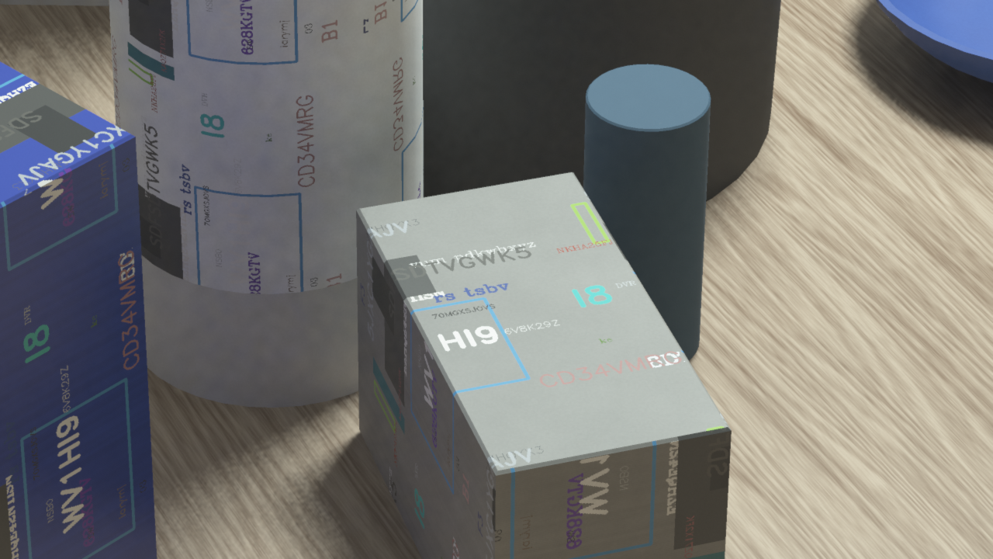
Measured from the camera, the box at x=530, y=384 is 103.4 cm away.
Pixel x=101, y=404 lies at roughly 100.4 cm from the camera.
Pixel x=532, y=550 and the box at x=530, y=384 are 4.4 cm apart.
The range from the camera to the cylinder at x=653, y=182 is 113.0 cm.
